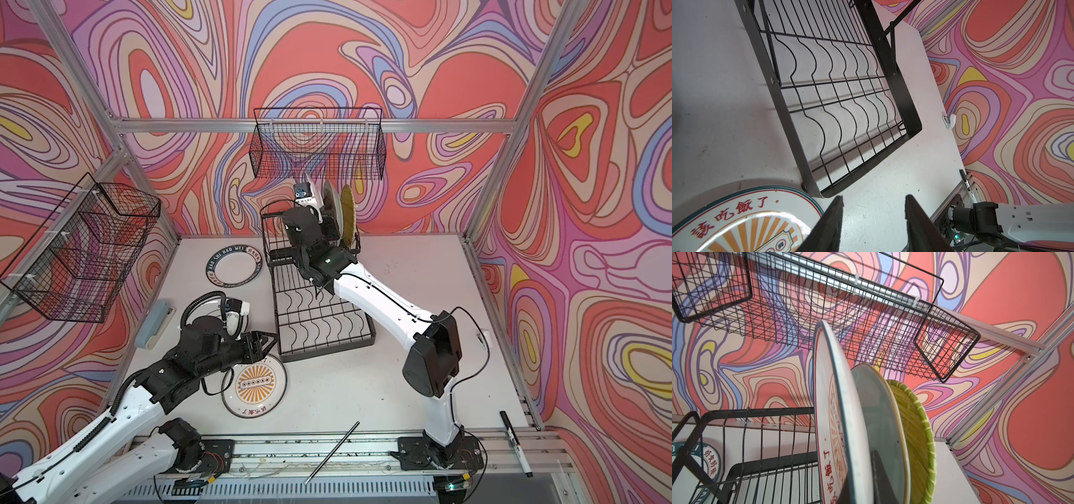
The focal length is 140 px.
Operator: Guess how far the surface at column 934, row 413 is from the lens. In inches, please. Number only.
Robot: 23.9
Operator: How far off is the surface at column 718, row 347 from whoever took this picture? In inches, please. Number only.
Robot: 13.1
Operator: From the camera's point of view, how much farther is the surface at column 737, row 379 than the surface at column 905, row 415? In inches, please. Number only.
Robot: 7.6
